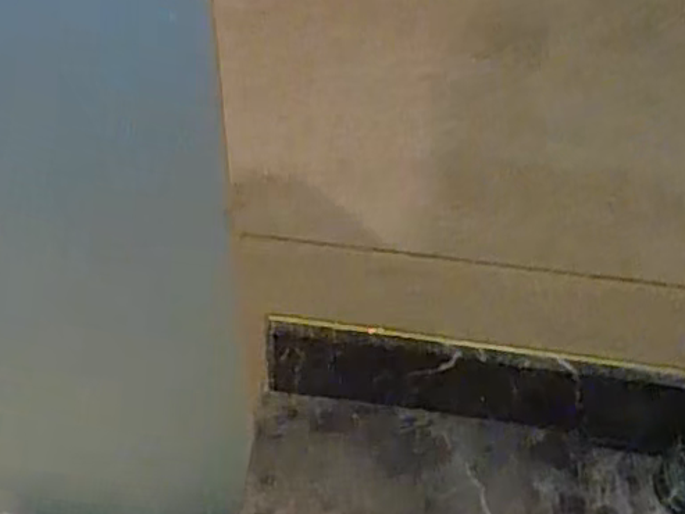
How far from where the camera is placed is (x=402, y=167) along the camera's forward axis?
0.679 metres

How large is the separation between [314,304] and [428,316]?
0.332 feet

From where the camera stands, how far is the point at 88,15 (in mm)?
549

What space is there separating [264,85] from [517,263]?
25.0cm

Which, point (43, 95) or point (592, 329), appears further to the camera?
point (592, 329)

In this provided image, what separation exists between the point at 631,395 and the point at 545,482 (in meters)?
0.115

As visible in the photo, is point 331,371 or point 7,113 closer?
point 7,113

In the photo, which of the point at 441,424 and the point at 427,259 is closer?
the point at 427,259

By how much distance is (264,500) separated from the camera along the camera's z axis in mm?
761

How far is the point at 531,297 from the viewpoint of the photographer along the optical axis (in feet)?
2.323

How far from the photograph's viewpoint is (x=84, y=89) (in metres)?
0.616

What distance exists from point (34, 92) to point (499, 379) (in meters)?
0.475

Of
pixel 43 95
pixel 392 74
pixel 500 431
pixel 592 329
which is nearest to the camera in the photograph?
pixel 392 74

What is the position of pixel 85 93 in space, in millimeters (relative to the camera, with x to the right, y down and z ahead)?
(-190, -121, 622)

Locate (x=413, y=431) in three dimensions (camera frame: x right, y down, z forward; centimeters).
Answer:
(6.8, 16.8, 80.5)

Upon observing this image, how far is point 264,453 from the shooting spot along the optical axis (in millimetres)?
789

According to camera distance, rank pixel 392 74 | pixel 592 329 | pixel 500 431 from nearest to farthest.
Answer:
pixel 392 74, pixel 592 329, pixel 500 431

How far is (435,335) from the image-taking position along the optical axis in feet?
2.463

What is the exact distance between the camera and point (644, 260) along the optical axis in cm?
67.9

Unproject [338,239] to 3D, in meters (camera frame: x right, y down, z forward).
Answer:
(-0.003, -0.014, 0.671)

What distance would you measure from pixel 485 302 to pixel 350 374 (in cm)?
15.7

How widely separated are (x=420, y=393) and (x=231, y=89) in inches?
13.29

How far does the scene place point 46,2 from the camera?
1.890 feet
